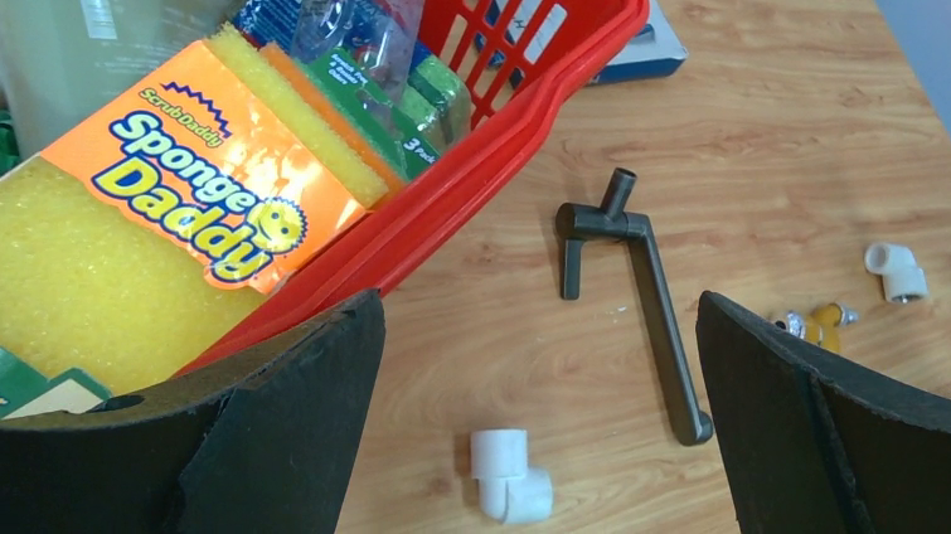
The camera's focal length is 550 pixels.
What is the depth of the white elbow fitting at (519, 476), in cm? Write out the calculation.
Real size ≈ 4.8 cm
Opposite edges: (474, 476), (548, 476)
Apparent size = 548 - 474 = 74 px
Distance from the camera = focal length * real size / apparent size = 550 * 4.8 / 74 = 35.7 cm
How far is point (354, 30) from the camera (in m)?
0.24
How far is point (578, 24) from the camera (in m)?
0.27
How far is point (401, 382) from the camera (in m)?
0.38
